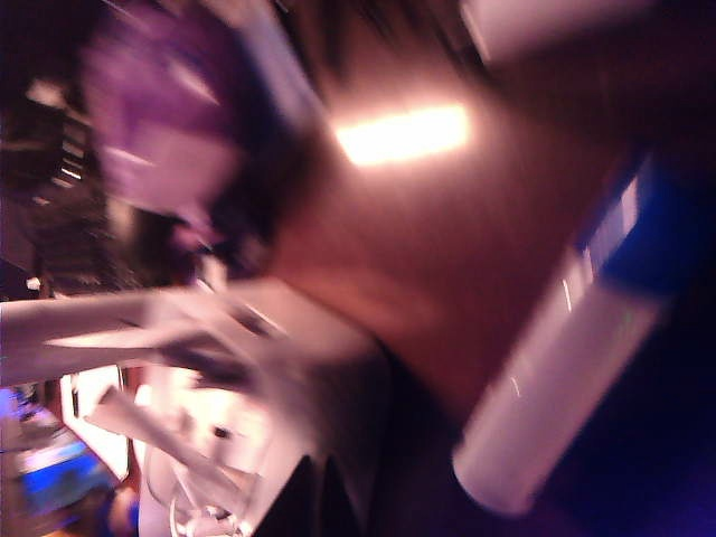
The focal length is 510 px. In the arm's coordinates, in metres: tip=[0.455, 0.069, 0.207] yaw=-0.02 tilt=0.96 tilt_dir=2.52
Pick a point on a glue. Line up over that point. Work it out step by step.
Glue: pixel (559, 392)
Where the gripper would land: (618, 367)
Offset right in the picture ≈ -0.018 m
Offset up in the picture ≈ -0.012 m
Picture right, in the arm's axes = (cos(yaw), sin(yaw)) = (cos(-0.02), sin(-0.02)) = (1.000, -0.020)
Picture up, in the arm's axes = (-sin(yaw), cos(yaw)) = (0.020, 1.000)
Move = offset right · picture right + offset up · picture up = -0.018 · (1.000, -0.020) + (-0.012) · (0.020, 1.000) = (-0.018, -0.012) m
New position = tip + move = (0.455, 0.069) + (-0.018, -0.012) = (0.437, 0.057) m
Length of the move = √((-0.018)² + (-0.012)²) = 0.022 m
Lined up to begin with (within 0.02 m)? 0.022 ≥ 0.02, so no
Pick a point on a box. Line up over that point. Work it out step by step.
Box: pixel (336, 382)
Where the gripper would land: (618, 367)
Offset right in the picture ≈ -0.134 m
Offset up in the picture ≈ -0.035 m
Picture right, in the arm's axes = (cos(yaw), sin(yaw)) = (cos(-0.02), sin(-0.02)) = (1.000, -0.020)
Picture up, in the arm's axes = (-sin(yaw), cos(yaw)) = (0.020, 1.000)
Move = offset right · picture right + offset up · picture up = -0.134 · (1.000, -0.020) + (-0.035) · (0.020, 1.000) = (-0.135, -0.032) m
New position = tip + move = (0.455, 0.069) + (-0.135, -0.032) = (0.320, 0.037) m
Length of the move = √((-0.135)² + (-0.032)²) = 0.139 m
Lined up to begin with (within 0.02 m)? 0.139 ≥ 0.02, so no
